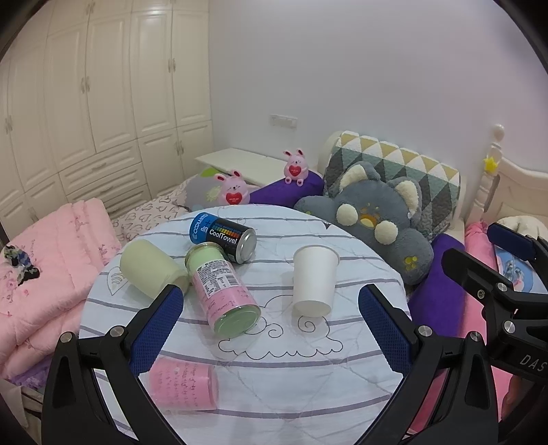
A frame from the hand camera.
Prompt: Camera distance of the spot at column 120, row 180? Write numbers in words.
Response: one hundred forty-seven centimetres

Prompt: Depth estimate for the spot at column 166, row 265, please. Write numbers in words.
Response: twenty-eight centimetres

Prompt: What distance separates the spot at column 197, row 159 from the camera? Write numbers in words.
Response: one hundred sixty-four centimetres

Prompt: How far is the spot at column 249, row 54 from where the picture was taken? Write numbers in words.
Response: one hundred twenty-five centimetres

Prompt: The spot at column 265, row 278 — depth? Write numbers in words.
Response: thirty-four centimetres

